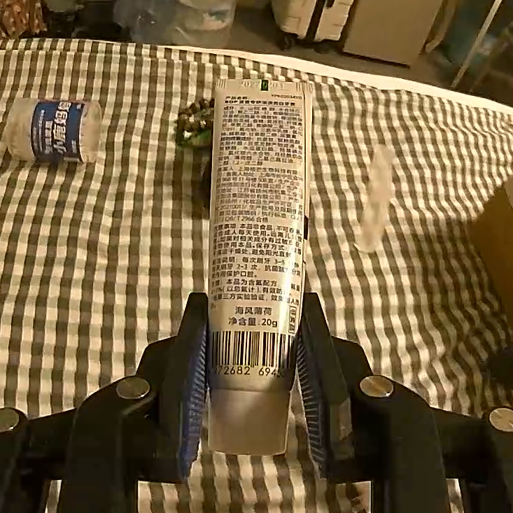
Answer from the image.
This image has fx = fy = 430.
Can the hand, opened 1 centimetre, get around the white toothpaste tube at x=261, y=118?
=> No.
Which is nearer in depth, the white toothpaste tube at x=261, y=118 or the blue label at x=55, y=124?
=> Between the blue label at x=55, y=124 and the white toothpaste tube at x=261, y=118, the nearer to the camera turns out to be the white toothpaste tube.
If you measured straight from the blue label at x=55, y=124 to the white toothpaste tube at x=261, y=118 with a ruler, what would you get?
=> As the crow flies, the blue label at x=55, y=124 to the white toothpaste tube at x=261, y=118 is 30.2 centimetres.
